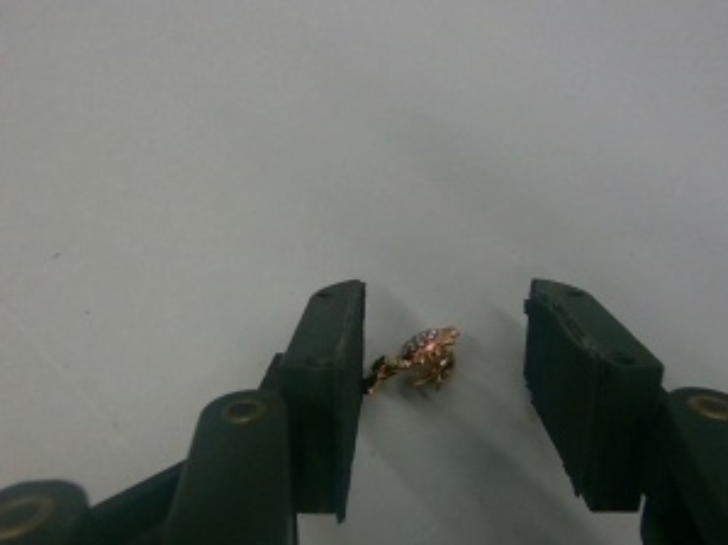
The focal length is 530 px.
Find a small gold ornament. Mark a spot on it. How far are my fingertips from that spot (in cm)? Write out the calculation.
Where the fingertips would meet: pixel (442, 322), depth ≈ 11.2 cm
Small gold ornament: pixel (422, 358), depth ≈ 10.5 cm
Ahead = object depth − fingertip depth = 10.5 − 11.2 = -0.7 cm
Right of the fingertips ≈ -0.5 cm
Down from the fingertips ≈ 0.7 cm
Total distance = √(ahead² + right² + down²) = √((-0.7)² + (-0.5)² + 0.7²) = 1.1 cm
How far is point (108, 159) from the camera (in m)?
0.128
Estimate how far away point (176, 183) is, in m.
0.126
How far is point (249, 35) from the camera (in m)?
0.139
